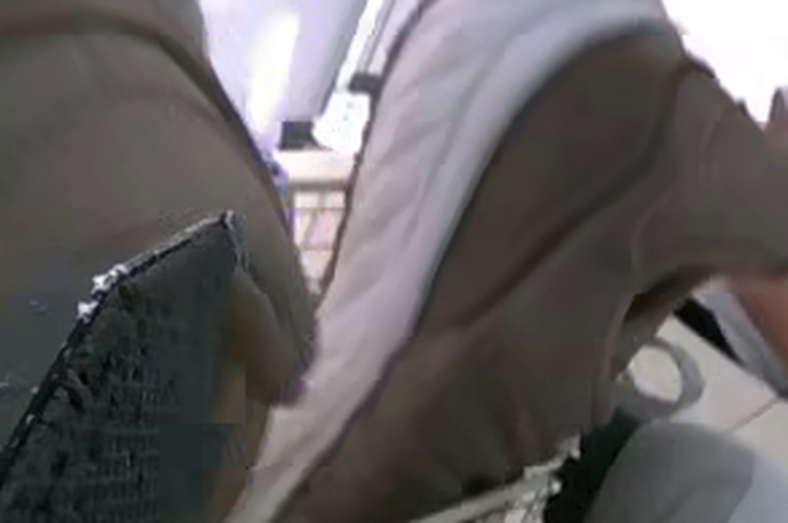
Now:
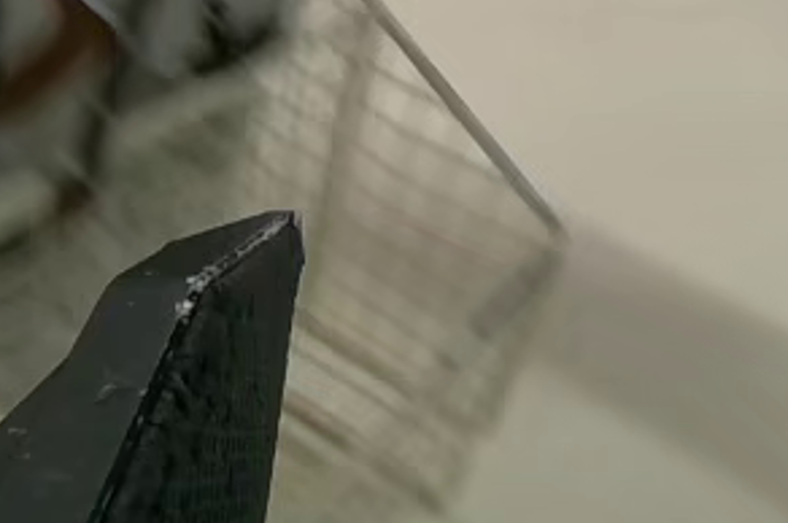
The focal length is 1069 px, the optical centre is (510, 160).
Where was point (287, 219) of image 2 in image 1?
on the gripper
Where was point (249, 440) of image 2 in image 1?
on the gripper
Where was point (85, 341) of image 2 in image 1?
on the gripper
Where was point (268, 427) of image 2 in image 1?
on the gripper
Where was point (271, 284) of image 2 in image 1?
on the gripper
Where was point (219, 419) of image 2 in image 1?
on the gripper
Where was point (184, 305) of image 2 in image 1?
on the gripper
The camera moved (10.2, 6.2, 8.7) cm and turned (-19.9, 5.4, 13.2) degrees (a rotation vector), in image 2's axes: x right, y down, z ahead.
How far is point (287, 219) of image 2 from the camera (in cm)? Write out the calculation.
Same point in image 1: it moves with the camera, so can't triangulate
Depth ~ 9.8 cm
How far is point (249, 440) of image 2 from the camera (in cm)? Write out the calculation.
Same point in image 1: it moves with the camera, so can't triangulate
Depth ~ 8.2 cm
